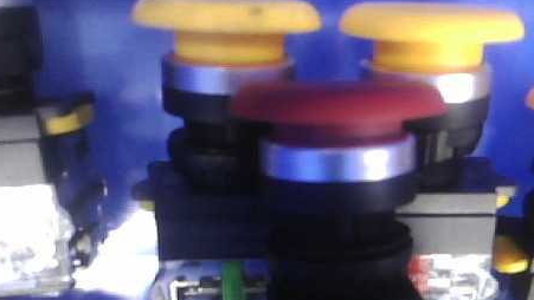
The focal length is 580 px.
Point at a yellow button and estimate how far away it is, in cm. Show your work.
Pixel: (426, 38)
Edge pixels: (362, 36), (512, 40)
Apparent size = √((512 - 362)² + (40 - 36)²) = 150 px
True size ≈ 2.9 cm
Distance from the camera = focal length × true size / apparent size = 580 × 2.9 / 150 = 11.2 cm
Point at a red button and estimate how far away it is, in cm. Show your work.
Pixel: (310, 112)
Edge pixels: (233, 114), (442, 112)
Apparent size = √((442 - 233)² + (114 - 112)²) = 209 px
True size ≈ 3.6 cm
Distance from the camera = focal length × true size / apparent size = 580 × 3.6 / 209 = 10.0 cm
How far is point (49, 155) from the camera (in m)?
0.111
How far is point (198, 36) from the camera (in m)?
0.105
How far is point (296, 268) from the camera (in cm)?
9.9
